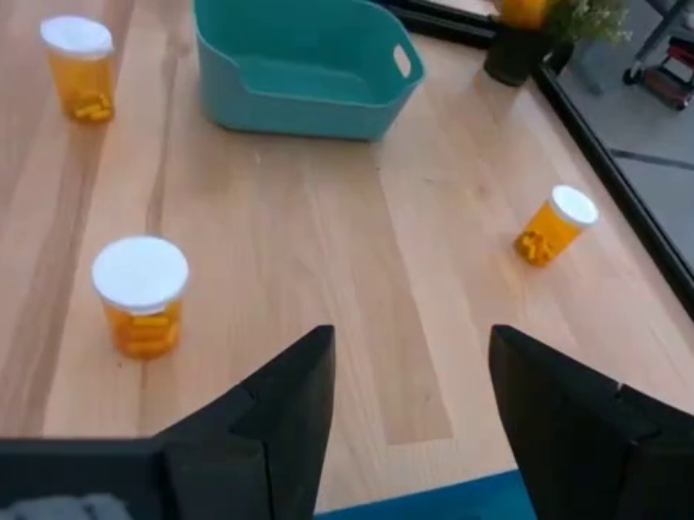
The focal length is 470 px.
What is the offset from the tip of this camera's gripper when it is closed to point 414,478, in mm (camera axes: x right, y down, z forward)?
(25, 113, 170)

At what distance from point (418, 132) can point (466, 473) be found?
349mm

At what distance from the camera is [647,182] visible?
89.89 inches

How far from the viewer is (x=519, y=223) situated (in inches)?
18.16

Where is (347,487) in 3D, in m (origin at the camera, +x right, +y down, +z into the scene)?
(0.001, 0.130, 0.266)

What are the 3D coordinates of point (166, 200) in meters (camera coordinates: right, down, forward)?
(-0.134, -0.045, 0.357)

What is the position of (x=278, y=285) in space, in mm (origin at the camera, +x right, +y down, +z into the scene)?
(-48, 18, 337)

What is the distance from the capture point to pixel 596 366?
0.373 metres

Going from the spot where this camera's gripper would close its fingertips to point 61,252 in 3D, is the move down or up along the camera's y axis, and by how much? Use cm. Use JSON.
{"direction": "up", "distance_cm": 2.4}

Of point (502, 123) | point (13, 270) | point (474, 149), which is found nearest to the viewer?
point (13, 270)

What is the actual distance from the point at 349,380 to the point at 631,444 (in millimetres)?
259

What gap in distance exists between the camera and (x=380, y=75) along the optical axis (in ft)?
1.632

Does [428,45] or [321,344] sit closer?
[321,344]

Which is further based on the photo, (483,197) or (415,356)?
(483,197)

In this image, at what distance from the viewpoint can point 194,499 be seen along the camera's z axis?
41mm

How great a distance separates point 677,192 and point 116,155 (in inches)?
106.68

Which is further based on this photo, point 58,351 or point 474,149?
point 474,149

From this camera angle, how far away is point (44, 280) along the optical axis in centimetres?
29.3

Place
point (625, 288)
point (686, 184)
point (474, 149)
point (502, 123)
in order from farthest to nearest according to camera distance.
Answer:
point (686, 184) → point (502, 123) → point (474, 149) → point (625, 288)

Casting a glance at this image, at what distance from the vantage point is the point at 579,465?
2.68 inches

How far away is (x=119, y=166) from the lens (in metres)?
0.364

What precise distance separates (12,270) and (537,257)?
40.0 centimetres

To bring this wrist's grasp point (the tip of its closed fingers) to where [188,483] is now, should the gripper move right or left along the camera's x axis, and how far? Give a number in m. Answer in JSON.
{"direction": "left", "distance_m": 0.029}

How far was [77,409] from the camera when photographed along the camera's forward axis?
25.4 cm

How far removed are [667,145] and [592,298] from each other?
283.5 cm

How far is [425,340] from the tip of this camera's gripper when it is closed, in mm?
243

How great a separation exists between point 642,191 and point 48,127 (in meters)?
2.513
